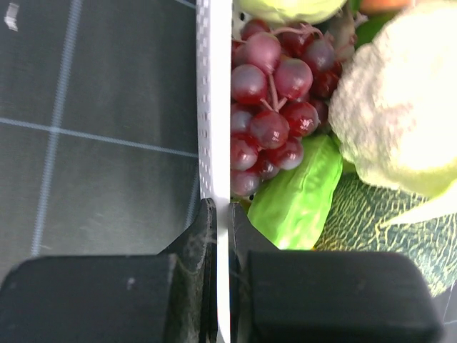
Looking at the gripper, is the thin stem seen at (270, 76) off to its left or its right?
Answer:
For the thin stem seen at (270, 76), it's right.
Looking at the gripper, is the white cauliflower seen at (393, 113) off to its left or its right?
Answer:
For the white cauliflower seen at (393, 113), it's right.
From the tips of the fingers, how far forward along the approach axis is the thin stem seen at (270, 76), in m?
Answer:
0.072m along the approach axis.
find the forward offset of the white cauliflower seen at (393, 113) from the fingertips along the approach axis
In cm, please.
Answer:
About 3.4cm along the axis.
